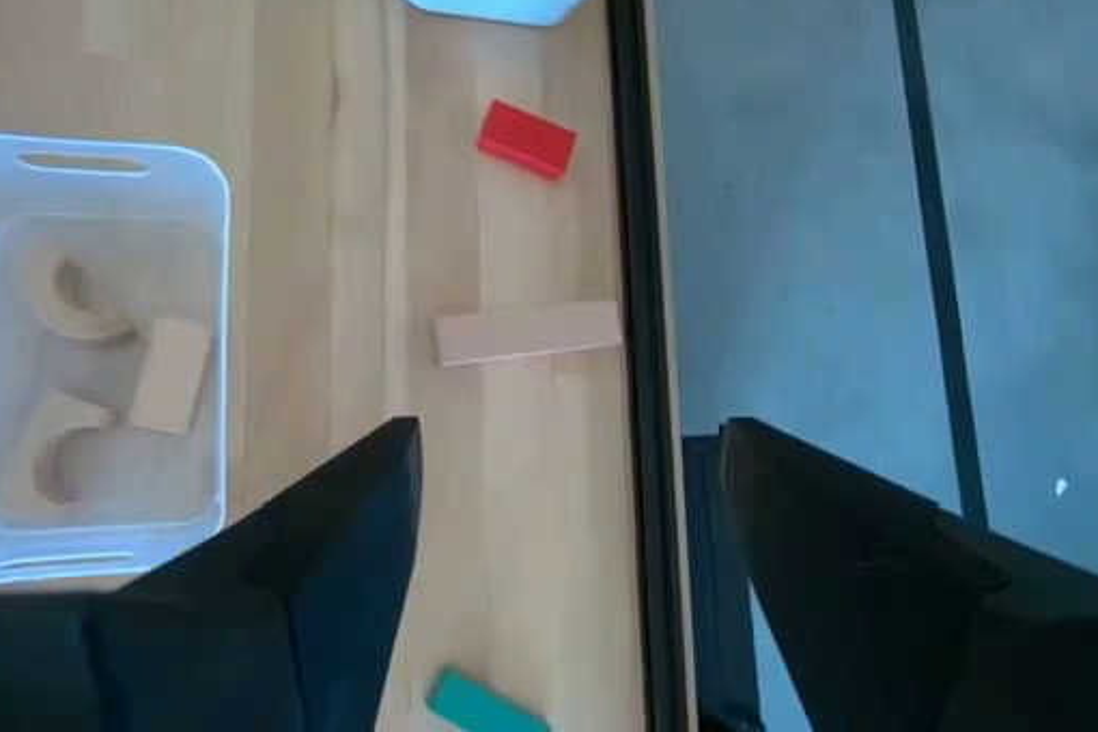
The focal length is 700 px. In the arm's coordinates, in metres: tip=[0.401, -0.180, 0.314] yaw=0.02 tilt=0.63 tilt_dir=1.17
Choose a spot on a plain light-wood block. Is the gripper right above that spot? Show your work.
Plain light-wood block: at (498, 334)
Where the gripper would land: (353, 481)
Error right in the picture ≈ 0.086 m
Error up in the picture ≈ 0.092 m
Picture right, in the arm's axes = (cos(yaw), sin(yaw)) = (cos(0.02), sin(0.02)) = (1.000, 0.020)
Picture up, in the arm's axes = (-sin(yaw), cos(yaw)) = (-0.020, 1.000)
Move = error right × picture right + error up × picture up = 0.086 × (1.000, 0.020) + 0.092 × (-0.020, 1.000) = (0.084, 0.094) m
Goal = tip + move = (0.401, -0.180) + (0.084, 0.094) = (0.485, -0.086) m
Distance to move = √(0.084² + 0.094²) = 0.126 m
Lined up (within 0.02 m)? 0.126 ≥ 0.02, so no
